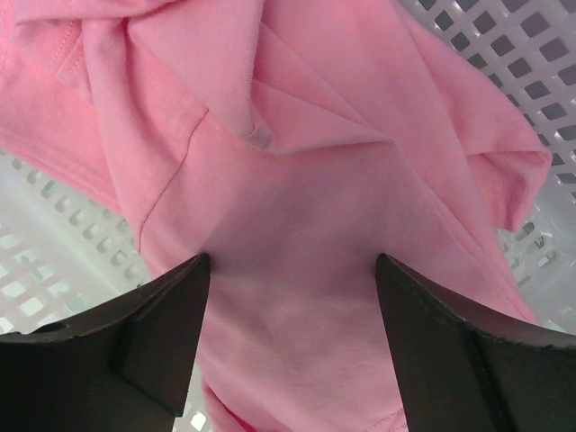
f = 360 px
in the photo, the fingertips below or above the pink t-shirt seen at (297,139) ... below
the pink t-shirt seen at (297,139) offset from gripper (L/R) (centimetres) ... 0.2 right
